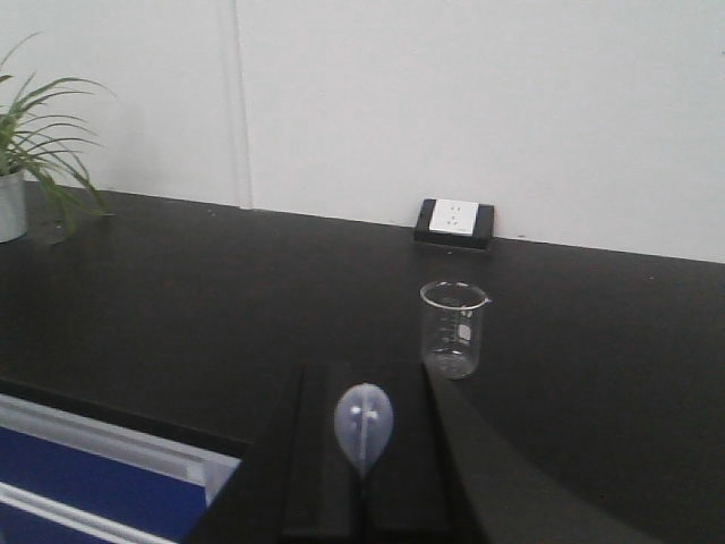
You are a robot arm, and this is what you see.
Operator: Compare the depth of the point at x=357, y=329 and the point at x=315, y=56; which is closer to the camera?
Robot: The point at x=357, y=329.
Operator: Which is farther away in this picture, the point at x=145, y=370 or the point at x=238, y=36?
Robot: The point at x=238, y=36.
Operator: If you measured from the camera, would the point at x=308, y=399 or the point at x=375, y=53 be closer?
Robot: The point at x=308, y=399.
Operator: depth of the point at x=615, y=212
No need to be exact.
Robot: 108 cm.
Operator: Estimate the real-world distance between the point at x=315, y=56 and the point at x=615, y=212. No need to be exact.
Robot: 68 cm.
